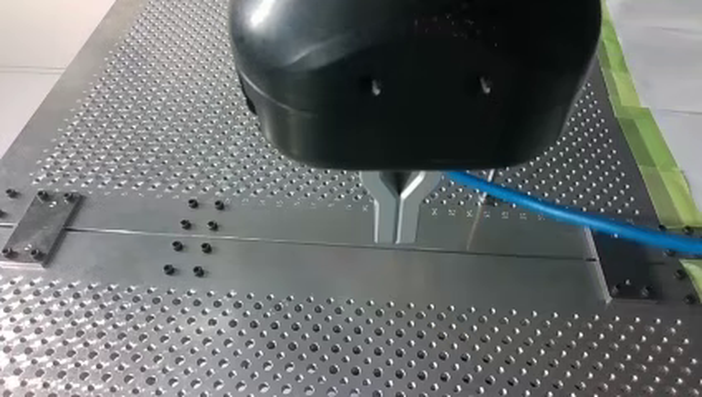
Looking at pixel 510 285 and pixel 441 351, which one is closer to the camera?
pixel 441 351

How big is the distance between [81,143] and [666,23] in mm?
937

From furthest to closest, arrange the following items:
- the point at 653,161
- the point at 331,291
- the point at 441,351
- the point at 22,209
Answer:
the point at 653,161, the point at 22,209, the point at 331,291, the point at 441,351

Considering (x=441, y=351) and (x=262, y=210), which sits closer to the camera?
(x=441, y=351)

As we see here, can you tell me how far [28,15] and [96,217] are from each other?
505 mm

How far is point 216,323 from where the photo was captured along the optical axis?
48.6cm

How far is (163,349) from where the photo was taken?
1.524 ft

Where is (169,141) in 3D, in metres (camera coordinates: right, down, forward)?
(-0.240, -0.093, 0.646)

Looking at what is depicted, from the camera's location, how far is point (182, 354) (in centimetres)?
46.2

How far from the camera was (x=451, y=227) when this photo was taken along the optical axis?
0.563 metres

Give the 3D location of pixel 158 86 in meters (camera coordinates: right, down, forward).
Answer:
(-0.282, -0.181, 0.717)

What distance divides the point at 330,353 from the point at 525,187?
310 millimetres

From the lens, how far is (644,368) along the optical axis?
0.460 meters

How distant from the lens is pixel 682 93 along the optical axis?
72.9 cm

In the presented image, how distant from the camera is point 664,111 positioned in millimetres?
698

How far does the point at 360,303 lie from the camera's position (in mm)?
499

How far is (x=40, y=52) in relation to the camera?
77.2 cm

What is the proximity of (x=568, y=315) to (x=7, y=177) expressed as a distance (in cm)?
64.8

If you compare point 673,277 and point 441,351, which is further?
point 673,277

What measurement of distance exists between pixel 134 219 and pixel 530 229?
1.448ft

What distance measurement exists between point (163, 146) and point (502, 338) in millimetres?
464

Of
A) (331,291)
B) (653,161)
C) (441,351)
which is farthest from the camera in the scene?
(653,161)

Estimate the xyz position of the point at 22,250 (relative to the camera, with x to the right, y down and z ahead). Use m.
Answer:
(-0.349, 0.038, 0.526)
